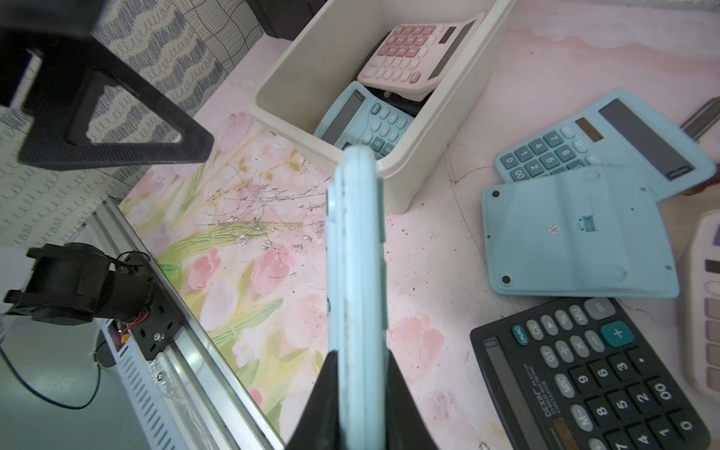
<question>Find the distance between pixel (249, 415) and the camera. Use mm. Number only.</question>
<answer>309</answer>
<question>Check the photo: how much farther is pixel (317, 199) than pixel (466, 296) in mm? Number only.</question>
<answer>112</answer>
<question>Which is nearer to the camera, would you say: pixel (450, 336) or pixel (491, 123)?</question>
<answer>pixel (450, 336)</answer>
<question>At what distance from the camera does pixel (495, 376) appear in mm? Number only.</question>
<answer>221</answer>
<question>Checking: how far is pixel (393, 20) from my camera right now in mm? Number only.</question>
<answer>388</answer>
<question>Now find how far pixel (466, 296) is from pixel (450, 336). Use mm. Number only.</question>
<answer>46</answer>
